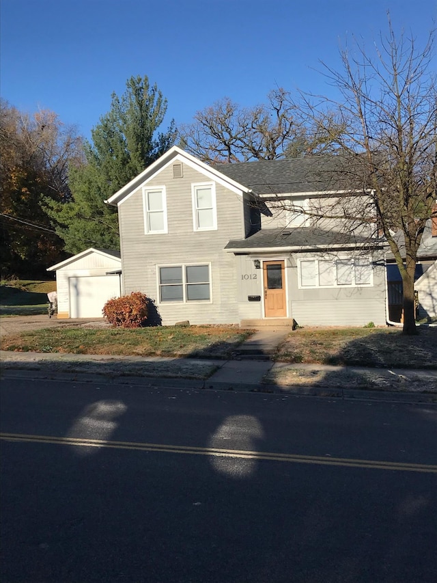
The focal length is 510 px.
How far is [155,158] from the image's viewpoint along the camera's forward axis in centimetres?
3094

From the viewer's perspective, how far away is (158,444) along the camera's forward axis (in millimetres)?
6406

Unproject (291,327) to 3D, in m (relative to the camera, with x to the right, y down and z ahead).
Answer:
(2.60, 1.26, 18.16)

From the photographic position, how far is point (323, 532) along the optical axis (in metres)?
4.15

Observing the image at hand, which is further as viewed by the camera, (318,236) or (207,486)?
(318,236)

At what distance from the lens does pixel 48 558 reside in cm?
378

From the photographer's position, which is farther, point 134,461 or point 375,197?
point 375,197

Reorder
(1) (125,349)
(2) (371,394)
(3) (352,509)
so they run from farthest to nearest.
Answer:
(1) (125,349), (2) (371,394), (3) (352,509)

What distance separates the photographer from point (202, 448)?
6258 mm

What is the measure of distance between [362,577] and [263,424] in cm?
393

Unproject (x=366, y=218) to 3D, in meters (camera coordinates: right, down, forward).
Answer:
(4.32, -2.13, 14.98)

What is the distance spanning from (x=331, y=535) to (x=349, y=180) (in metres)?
12.3

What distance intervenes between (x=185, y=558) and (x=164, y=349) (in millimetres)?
10464

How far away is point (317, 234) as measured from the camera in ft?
63.4

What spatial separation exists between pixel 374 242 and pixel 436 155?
3.73m

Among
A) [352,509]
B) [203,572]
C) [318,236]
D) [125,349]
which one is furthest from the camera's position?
[318,236]

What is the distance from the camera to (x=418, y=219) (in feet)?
48.0

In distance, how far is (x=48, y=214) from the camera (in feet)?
122

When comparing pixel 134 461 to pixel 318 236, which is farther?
pixel 318 236

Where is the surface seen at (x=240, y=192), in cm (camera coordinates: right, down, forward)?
(84, -375, 1942)

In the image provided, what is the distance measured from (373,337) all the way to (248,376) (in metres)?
5.91

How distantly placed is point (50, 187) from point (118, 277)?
28.0 metres

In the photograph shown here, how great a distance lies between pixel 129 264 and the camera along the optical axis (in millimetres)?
20625
